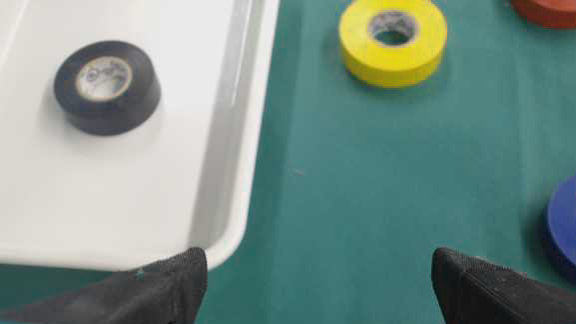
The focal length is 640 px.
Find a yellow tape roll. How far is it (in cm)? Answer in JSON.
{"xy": [384, 65], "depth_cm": 43.0}
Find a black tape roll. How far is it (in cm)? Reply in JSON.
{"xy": [107, 85], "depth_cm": 43.6}
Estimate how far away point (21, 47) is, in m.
0.46
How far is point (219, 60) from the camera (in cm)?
45.6
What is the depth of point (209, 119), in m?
0.43
